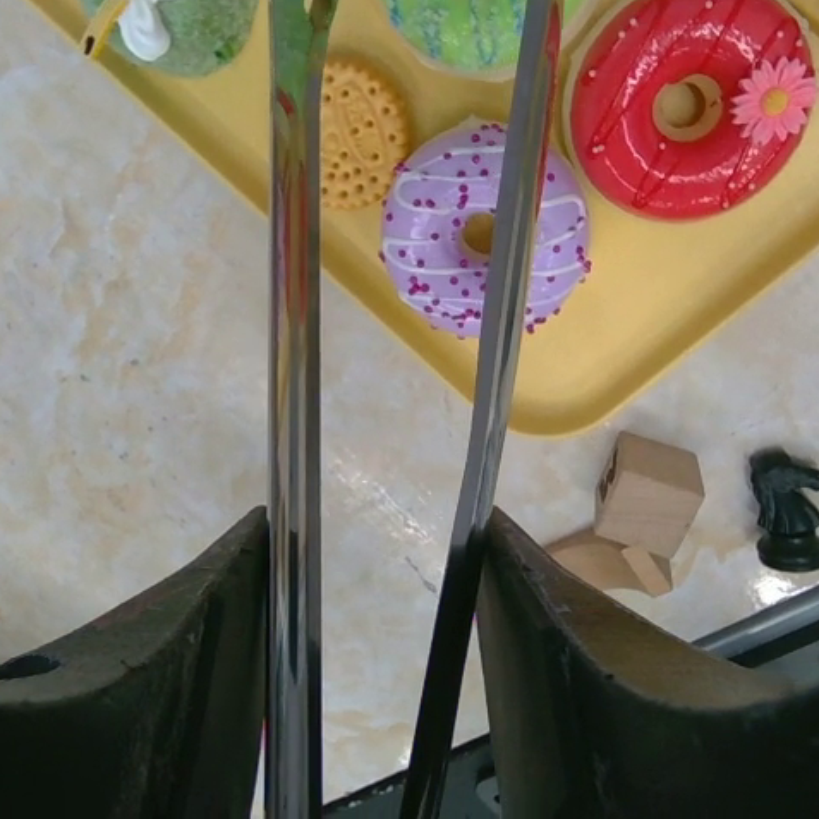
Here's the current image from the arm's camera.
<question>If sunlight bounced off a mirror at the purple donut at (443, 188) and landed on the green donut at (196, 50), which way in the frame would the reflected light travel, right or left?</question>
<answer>Left</answer>
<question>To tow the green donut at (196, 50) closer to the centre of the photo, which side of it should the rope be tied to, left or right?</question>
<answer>Right</answer>
